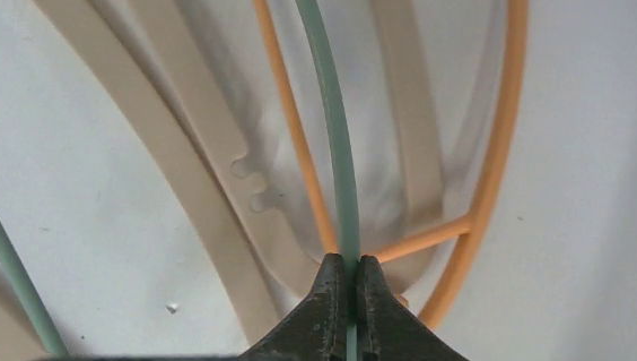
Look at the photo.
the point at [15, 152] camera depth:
193 mm
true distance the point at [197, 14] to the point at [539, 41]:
146 mm
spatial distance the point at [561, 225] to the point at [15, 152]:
230 mm
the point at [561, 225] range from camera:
216 mm
